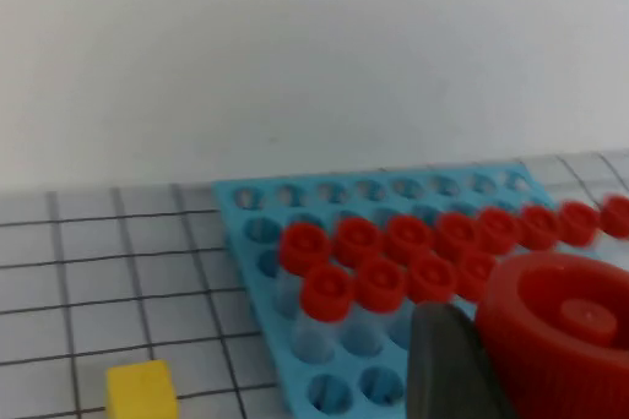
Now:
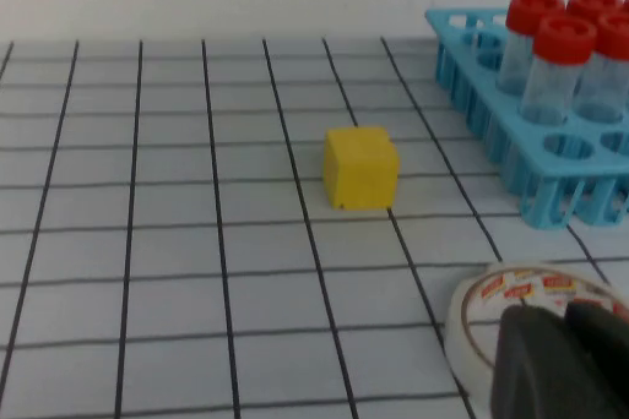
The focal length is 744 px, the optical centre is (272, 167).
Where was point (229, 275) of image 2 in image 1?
out of view
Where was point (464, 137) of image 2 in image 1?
[248, 333]
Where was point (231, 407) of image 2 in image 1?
out of view
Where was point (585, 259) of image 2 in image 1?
out of view
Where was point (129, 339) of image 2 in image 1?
out of view
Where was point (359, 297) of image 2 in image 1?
out of view
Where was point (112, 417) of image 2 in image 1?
out of view
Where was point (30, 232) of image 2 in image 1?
out of view
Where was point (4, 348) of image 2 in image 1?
out of view
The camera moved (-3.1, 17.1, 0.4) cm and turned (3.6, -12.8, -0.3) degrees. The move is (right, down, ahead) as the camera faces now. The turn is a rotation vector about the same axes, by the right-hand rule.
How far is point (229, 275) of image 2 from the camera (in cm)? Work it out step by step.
Same point in image 1: out of view, so can't triangulate
Estimated depth ≈ 38.7 cm
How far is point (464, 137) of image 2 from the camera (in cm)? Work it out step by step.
Same point in image 1: (248, 333)
Lens distortion: small
Without the rotation = (248, 333) rotated by (-3.6, 12.8, 0.3) degrees = (416, 387)
Parallax in y = 387 − 137 = 250 px
Pixels from centre = 387 − 167 = 220 px
Depth = (focal length × move down − pixels from centre × move ahead) / parallax = (744 × 17.1 − 220 × 0.4) / 250 = (12722.4 − 88) / 250 = 12634.4 / 250 = 50.5 cm
